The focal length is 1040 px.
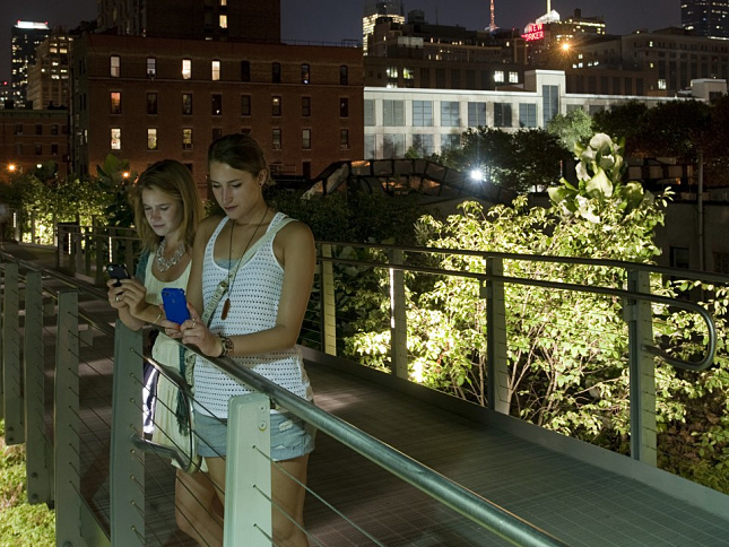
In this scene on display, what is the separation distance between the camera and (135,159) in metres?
73.2

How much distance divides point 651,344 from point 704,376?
512 cm

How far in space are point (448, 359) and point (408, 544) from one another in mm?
6333

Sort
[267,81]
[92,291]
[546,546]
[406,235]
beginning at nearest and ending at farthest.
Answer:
[546,546], [92,291], [406,235], [267,81]

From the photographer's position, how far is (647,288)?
6.14 meters

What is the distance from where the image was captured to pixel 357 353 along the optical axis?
471 inches

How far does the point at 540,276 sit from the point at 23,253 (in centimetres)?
2174

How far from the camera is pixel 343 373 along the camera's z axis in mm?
9157

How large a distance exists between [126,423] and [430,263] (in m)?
8.77

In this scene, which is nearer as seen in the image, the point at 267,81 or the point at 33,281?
the point at 33,281

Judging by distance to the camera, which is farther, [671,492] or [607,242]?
[607,242]

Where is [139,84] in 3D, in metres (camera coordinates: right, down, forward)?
(-15.90, -13.39, 74.01)

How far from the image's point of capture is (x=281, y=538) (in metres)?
3.44

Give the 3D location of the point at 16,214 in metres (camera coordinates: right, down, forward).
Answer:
(-13.44, -2.29, 40.49)

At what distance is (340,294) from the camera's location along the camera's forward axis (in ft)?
39.2

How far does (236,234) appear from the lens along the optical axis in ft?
12.2

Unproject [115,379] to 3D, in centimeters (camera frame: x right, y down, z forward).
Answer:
(-98, 42, 412)

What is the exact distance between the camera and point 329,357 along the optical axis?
31.2 ft

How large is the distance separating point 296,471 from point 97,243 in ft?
54.7

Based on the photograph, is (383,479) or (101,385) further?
(101,385)

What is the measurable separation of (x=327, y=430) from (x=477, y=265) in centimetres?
938

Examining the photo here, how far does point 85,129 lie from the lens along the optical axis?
241 ft

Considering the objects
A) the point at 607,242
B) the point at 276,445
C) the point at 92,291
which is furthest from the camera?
the point at 607,242
